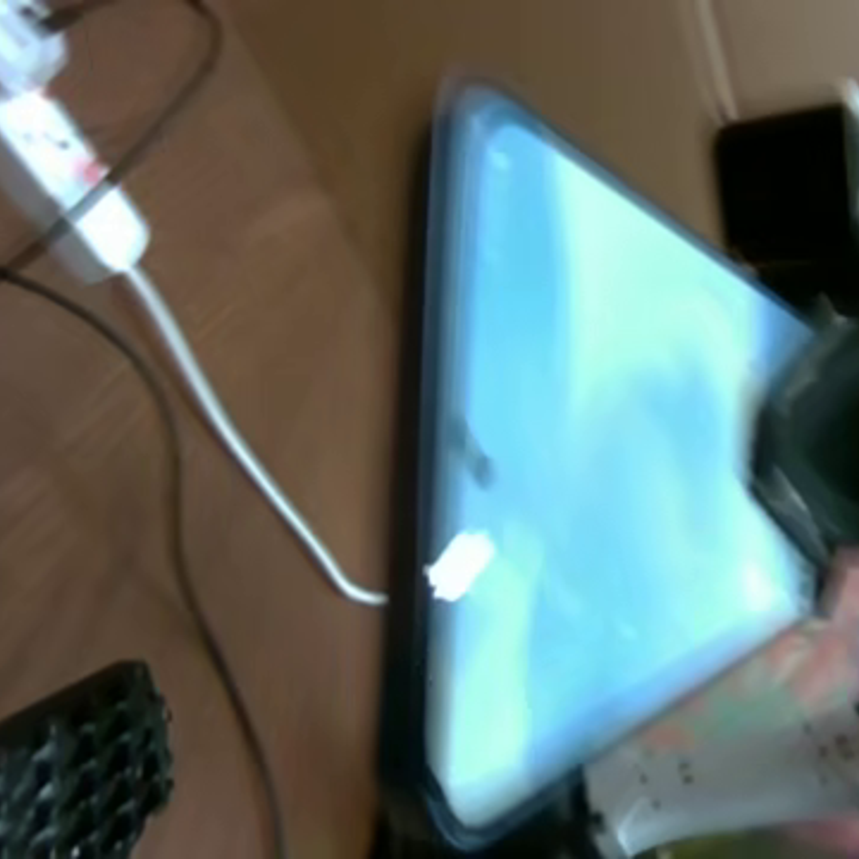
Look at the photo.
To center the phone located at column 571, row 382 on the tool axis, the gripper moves 0.004m right and 0.037m up.
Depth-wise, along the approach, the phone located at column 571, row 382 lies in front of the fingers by 0.013m.
